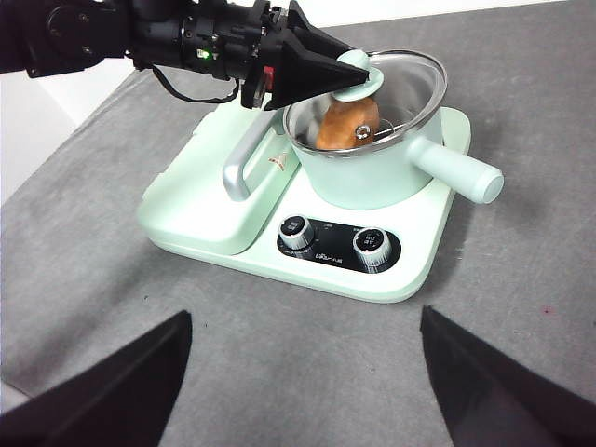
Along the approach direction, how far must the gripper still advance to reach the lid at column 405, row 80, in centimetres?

33.7 cm

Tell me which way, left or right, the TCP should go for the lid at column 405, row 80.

right

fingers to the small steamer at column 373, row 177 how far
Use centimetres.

28.8 cm

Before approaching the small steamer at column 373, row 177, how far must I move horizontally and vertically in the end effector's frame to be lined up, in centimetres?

6.4 cm right, 3.1 cm down

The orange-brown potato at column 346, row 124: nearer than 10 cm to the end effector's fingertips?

no

